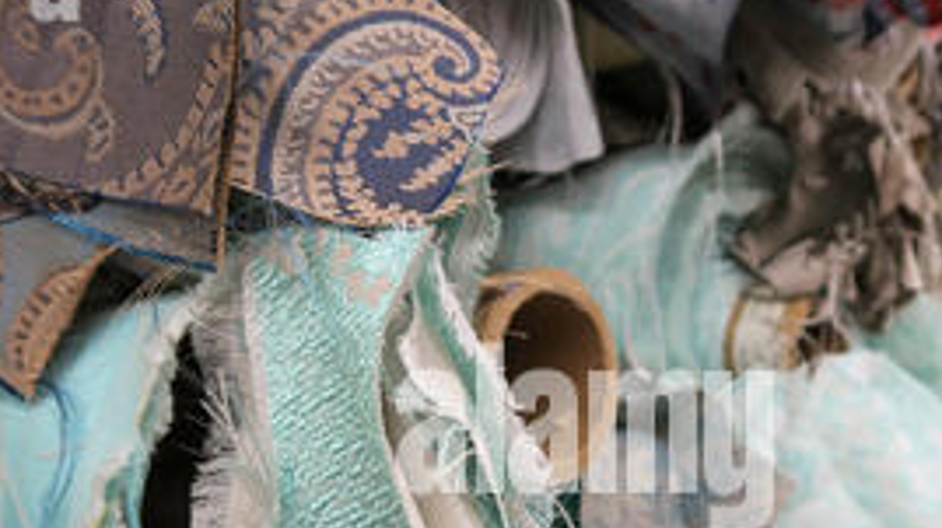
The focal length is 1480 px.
Which sits in front relative to the camera, the rolled fabric bolt seen at (562, 347) or the spot at (824, 152)?
=> the rolled fabric bolt seen at (562, 347)
Depth to the spot at (404, 134), please.
=> about 14.9 inches
Please report the distance between the lens and the spot at (807, 403).
=> about 23.7 inches
Please tell me the depth of the spot at (99, 106) as seen from the camera.
=> about 14.6 inches
What's the spatial distance between the rolled fabric bolt seen at (562, 347) and the spot at (824, 152)?
=> about 7.4 inches
Please compute the straight-line distance between the spot at (807, 403) and the spot at (99, 106).
=> about 12.6 inches
